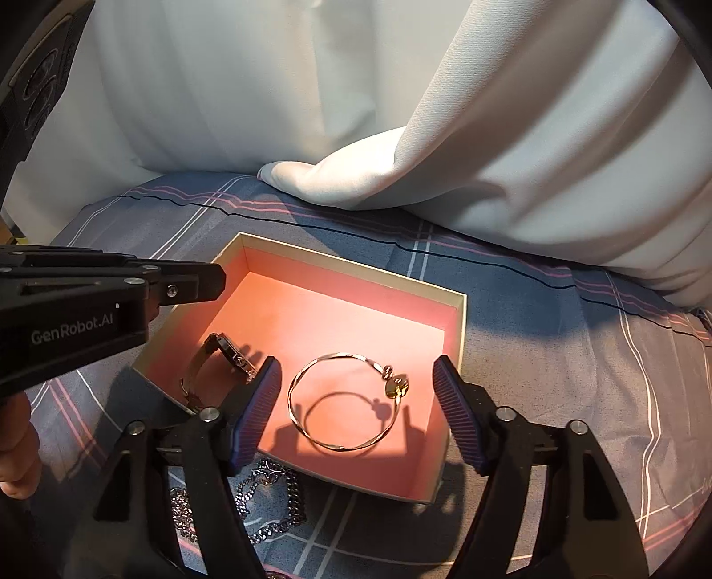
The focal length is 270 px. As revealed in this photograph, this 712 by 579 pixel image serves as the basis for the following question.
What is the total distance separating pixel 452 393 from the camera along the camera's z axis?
0.297ft

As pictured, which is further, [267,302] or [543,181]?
[267,302]

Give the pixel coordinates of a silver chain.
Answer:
(296, 499)

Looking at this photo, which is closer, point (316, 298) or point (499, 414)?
point (499, 414)

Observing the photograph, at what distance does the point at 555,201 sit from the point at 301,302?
9.67 inches

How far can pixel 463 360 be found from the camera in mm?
210

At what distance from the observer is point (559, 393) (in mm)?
177

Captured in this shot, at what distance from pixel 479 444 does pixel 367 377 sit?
0.463ft

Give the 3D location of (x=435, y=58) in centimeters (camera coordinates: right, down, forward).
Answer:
(6.5, -18.8, 15.8)

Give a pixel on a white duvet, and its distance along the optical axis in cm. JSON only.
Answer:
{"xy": [490, 112], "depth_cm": 13.5}

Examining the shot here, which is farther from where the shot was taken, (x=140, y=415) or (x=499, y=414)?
(x=140, y=415)

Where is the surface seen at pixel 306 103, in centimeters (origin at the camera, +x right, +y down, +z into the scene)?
(-5.9, -22.5, 27.7)

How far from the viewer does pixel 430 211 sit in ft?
0.973

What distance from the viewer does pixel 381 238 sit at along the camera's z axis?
0.306m

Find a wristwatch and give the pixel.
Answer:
(218, 356)

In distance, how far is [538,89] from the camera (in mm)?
108

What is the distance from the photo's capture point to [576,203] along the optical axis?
175 millimetres

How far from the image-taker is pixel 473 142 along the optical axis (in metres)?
0.165

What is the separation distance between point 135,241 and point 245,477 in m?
0.352

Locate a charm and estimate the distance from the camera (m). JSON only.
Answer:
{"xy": [345, 408], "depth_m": 0.182}

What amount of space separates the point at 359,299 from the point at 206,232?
22.7 cm
